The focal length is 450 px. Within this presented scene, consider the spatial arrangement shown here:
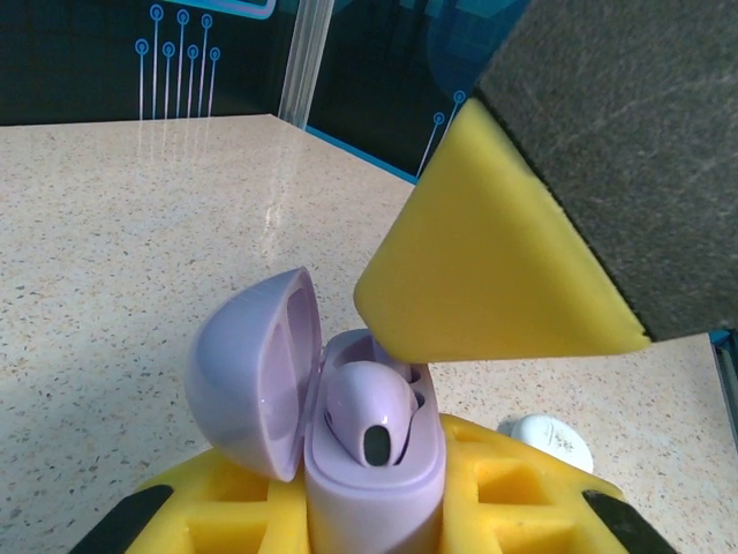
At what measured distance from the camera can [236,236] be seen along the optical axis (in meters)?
0.40

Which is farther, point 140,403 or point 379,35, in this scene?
point 379,35

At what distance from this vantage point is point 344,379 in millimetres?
64

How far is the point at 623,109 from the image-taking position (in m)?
0.05

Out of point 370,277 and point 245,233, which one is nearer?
point 370,277

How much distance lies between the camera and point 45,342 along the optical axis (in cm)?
24.8

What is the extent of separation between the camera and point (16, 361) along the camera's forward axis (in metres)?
0.23

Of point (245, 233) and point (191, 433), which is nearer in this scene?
point (191, 433)

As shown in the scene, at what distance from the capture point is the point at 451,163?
54mm

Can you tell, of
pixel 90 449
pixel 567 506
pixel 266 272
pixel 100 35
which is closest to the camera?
pixel 567 506

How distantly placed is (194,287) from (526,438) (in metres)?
0.24

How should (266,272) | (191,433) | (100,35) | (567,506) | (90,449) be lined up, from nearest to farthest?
(567,506) < (90,449) < (191,433) < (266,272) < (100,35)

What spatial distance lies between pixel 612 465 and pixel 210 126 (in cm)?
60.6

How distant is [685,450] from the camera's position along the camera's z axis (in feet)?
1.08

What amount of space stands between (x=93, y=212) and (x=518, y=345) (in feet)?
1.30

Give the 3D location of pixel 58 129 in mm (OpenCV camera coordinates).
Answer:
(-332, -156, 474)

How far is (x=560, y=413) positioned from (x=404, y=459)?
30.7 cm

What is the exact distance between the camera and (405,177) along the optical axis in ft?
2.35

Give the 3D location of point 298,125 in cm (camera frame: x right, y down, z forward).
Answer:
(-12.5, -26.6, 78.9)

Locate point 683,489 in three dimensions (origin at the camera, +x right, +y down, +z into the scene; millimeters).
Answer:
(208, 141, 294)

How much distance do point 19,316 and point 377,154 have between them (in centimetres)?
58.5

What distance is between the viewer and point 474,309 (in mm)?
60
